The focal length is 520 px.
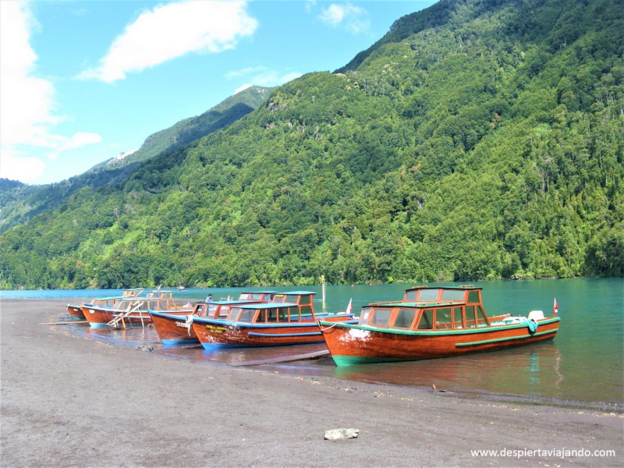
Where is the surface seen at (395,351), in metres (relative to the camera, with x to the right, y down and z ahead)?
(4.23, 5.96, 26.55)

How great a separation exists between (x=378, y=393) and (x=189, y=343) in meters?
23.2

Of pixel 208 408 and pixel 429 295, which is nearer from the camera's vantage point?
pixel 208 408

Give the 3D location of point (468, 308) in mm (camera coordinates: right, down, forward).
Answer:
(9041, 4282, 30219)

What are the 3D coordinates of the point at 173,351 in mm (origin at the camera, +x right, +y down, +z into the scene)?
(-9197, 7816, 34812)

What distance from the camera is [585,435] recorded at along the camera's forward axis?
1332 centimetres

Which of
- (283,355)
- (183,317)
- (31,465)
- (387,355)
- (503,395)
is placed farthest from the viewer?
(183,317)

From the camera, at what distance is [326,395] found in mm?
18422

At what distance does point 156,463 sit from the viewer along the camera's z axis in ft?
35.5

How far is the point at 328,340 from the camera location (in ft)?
87.2

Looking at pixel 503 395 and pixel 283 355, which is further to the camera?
pixel 283 355

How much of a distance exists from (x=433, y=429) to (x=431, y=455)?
2258 millimetres

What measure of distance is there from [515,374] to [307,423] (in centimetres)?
1356

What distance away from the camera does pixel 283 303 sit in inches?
1503

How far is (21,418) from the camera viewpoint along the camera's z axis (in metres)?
14.2

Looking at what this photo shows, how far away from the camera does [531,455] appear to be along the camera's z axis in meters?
11.5

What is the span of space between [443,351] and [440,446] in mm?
16556

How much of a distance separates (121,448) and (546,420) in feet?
37.4

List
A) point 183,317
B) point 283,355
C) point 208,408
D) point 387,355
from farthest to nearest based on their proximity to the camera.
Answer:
point 183,317, point 283,355, point 387,355, point 208,408

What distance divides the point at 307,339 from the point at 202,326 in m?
7.31

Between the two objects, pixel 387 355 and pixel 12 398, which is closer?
pixel 12 398

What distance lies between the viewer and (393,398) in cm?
1795

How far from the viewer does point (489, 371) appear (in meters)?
24.6
